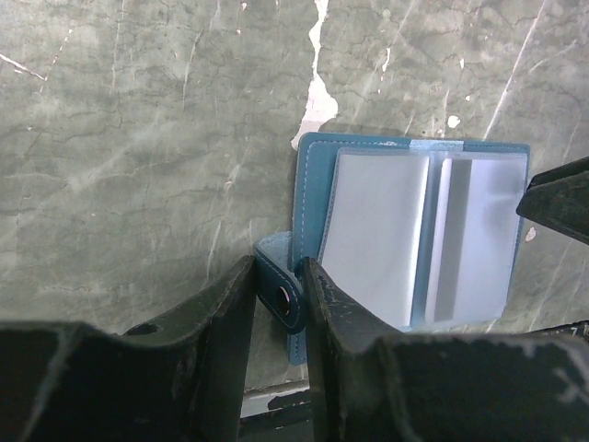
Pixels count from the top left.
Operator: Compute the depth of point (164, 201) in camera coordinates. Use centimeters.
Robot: approximately 13.3 cm
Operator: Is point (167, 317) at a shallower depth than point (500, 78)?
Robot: yep
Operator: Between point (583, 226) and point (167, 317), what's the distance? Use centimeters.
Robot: approximately 16.6 cm
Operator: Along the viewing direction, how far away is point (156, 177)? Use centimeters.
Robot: approximately 13.1 cm
